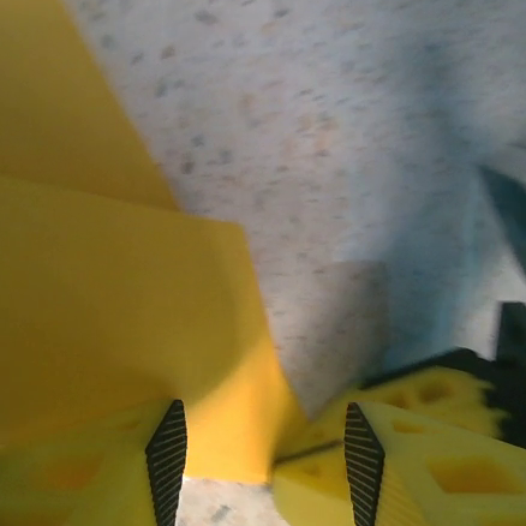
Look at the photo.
Operator: Find: distance between gripper tips and the folded paper at (x=33, y=299). Answer in millimetres.
Robot: 50
